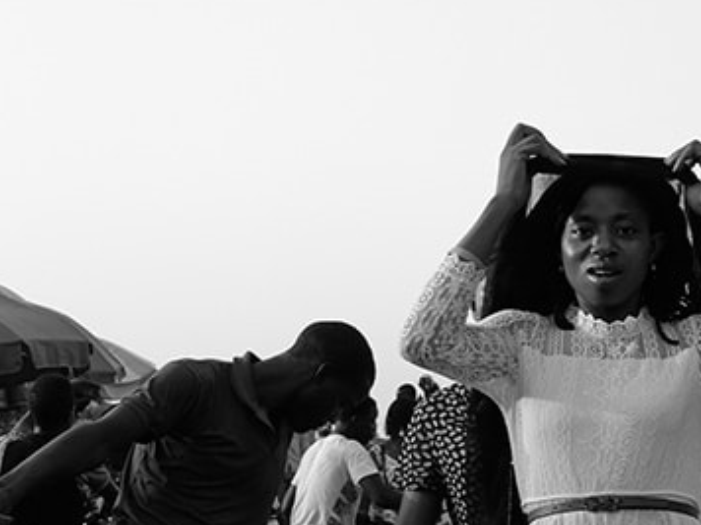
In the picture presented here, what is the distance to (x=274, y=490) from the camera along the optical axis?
17.2 ft

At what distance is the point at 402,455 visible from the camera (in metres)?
4.09

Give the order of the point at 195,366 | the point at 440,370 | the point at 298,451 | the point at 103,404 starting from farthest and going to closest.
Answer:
the point at 298,451 → the point at 103,404 → the point at 195,366 → the point at 440,370

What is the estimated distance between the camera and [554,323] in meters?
3.89

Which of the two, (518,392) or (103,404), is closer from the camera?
(518,392)

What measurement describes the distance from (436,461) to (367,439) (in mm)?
7328

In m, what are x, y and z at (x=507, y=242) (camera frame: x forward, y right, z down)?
(4.05, 0.30, -0.04)

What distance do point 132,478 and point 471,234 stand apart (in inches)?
62.3

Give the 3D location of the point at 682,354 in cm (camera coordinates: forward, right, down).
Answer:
(377, 60, 17)

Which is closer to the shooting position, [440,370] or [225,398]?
[440,370]

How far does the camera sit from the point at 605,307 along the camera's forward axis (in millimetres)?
3856

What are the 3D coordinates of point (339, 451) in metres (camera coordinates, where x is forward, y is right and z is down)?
(9.46, -0.04, 0.84)

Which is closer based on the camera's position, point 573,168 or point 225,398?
point 573,168

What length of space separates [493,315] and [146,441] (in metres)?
1.37

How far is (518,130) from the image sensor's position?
13.0 feet

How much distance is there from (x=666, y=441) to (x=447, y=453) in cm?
49

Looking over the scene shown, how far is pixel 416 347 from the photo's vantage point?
381 centimetres

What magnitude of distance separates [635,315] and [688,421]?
277 millimetres

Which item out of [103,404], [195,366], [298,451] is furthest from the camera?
[298,451]

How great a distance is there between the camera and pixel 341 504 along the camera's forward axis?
9440 millimetres

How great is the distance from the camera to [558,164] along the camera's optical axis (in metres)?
3.97

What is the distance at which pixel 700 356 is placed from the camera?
3804 mm

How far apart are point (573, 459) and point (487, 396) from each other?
1.10 ft
